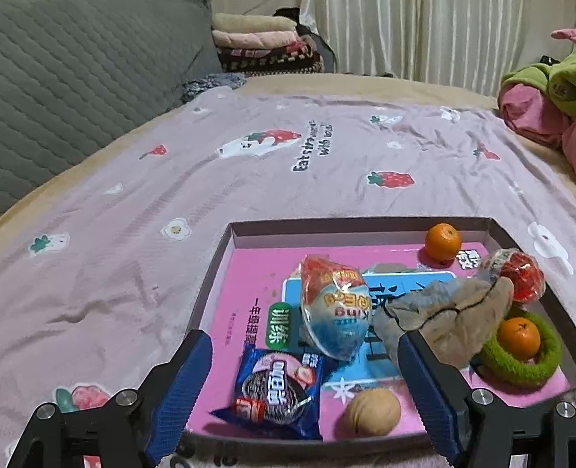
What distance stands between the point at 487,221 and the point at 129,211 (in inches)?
18.38

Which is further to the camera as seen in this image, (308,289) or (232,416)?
(308,289)

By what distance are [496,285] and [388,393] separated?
0.095 meters

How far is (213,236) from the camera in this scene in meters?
0.351

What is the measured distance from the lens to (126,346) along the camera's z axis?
0.231m

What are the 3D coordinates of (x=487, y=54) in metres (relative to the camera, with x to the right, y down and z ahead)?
(1.745, -1.662, 2.010)

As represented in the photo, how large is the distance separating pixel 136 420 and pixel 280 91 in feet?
3.827

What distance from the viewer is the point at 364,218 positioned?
1.047ft

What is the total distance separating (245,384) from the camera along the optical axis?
0.168 metres

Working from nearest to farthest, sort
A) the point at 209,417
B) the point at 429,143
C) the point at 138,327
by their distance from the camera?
the point at 209,417 < the point at 138,327 < the point at 429,143

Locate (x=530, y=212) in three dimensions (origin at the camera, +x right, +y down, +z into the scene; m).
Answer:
(0.362, -0.039, 0.361)

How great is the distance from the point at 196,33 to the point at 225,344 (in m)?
1.622

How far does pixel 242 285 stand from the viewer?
28.6 cm

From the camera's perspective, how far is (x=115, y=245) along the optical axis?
33.9 cm

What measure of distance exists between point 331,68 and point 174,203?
2.333 metres

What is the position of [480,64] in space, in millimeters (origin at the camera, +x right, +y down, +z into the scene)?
(1685, -1565, 2080)

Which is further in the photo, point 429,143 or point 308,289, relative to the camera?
point 429,143

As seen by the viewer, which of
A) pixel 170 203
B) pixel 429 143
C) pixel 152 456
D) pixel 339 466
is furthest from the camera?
pixel 429 143

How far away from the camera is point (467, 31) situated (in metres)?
1.926

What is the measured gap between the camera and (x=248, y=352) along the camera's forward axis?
19.3cm

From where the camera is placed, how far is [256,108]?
0.810m

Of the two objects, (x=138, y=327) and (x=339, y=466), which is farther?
(x=138, y=327)

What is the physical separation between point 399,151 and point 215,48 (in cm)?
156.8
